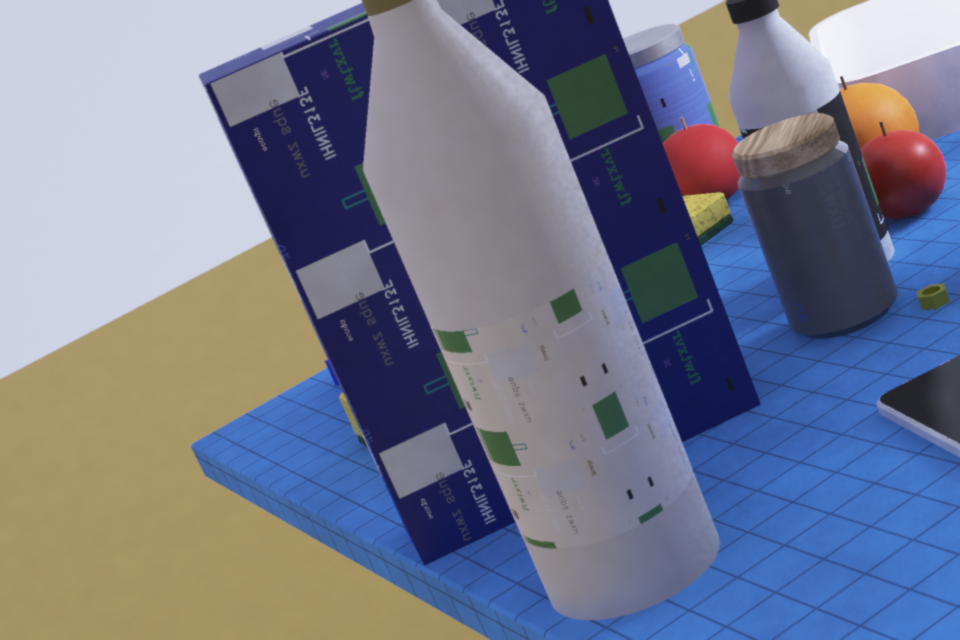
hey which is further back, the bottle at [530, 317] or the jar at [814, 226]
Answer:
That's the jar.
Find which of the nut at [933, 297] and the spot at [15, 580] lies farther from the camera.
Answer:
the spot at [15, 580]
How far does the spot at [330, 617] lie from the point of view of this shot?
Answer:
The spot at [330, 617] sits about 284.0 cm away.
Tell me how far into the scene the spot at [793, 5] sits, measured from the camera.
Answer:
About 587.5 cm from the camera.
